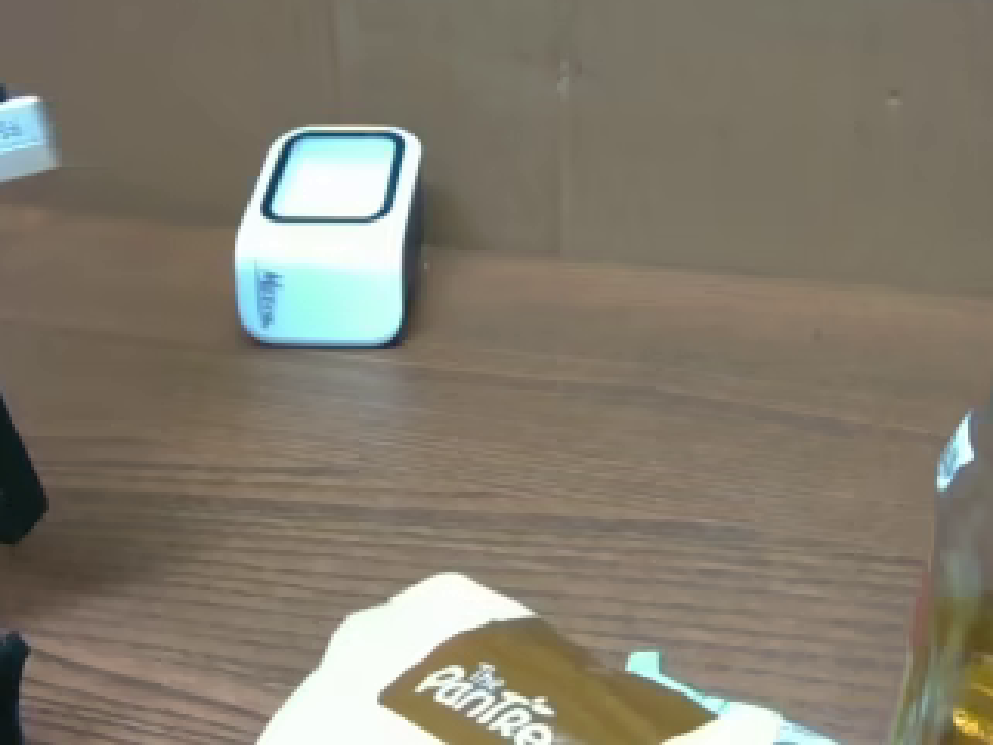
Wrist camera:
1. How far to the side of the end effector does the white barcode scanner lie? Tell me briefly.
Approximately 118 millimeters left.
2. Where does the tan PanTree snack bag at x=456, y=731 sit, left or right, with respect to the gripper? Tell me briefly.
Confirmed: left.
3. How far vertically does the tan PanTree snack bag sit from the gripper's forward line, in the gripper's own frame? Answer in a sentence.
Jog 126 millimeters down.
4. what's the forward distance to the white barcode scanner from the fingertips along the approach axis
Tell me briefly.
Around 415 millimeters to go.
